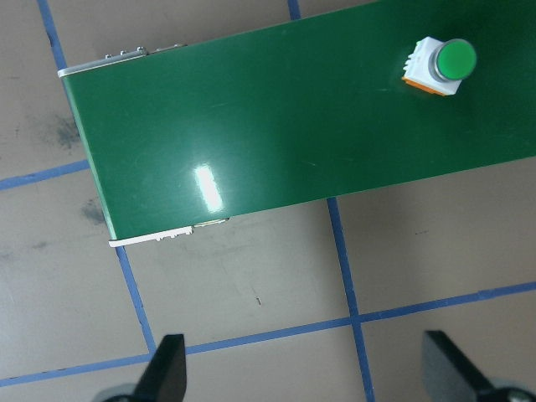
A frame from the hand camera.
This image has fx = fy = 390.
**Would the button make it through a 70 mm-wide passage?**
Yes.

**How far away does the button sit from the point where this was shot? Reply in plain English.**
From where the picture was taken, the button is about 286 mm away.

